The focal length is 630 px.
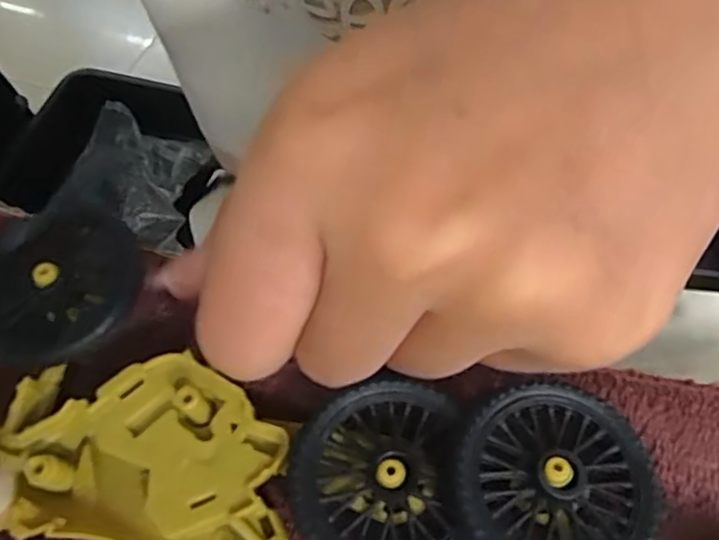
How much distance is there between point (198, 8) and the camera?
22.8 centimetres

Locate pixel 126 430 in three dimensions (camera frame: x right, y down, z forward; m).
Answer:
(-0.046, 0.032, 0.128)

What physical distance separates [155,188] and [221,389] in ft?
2.879

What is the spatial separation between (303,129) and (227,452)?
0.068 meters

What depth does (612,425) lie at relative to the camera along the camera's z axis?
0.380ft

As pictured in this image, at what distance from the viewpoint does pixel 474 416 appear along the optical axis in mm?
115

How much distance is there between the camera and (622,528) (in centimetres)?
10.6

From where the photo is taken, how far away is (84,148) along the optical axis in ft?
3.239

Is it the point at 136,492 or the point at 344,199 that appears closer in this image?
the point at 344,199

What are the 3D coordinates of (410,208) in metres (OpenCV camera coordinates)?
(0.007, -0.008, 0.084)

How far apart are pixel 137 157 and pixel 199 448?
37.44 inches

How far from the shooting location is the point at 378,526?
11.3cm

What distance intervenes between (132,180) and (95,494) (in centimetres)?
93.4

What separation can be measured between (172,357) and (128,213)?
871mm

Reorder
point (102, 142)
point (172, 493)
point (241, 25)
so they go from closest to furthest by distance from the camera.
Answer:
point (172, 493), point (241, 25), point (102, 142)

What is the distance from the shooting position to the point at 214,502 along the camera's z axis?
11.9 cm

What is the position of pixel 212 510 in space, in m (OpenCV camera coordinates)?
(-0.027, 0.045, 0.118)

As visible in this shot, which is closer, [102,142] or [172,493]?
[172,493]

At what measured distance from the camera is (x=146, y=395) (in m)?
0.130

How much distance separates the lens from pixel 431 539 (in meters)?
0.111

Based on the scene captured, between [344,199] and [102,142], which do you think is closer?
[344,199]

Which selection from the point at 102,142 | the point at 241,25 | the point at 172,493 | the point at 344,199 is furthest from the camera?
the point at 102,142

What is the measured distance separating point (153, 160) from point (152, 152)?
14 millimetres
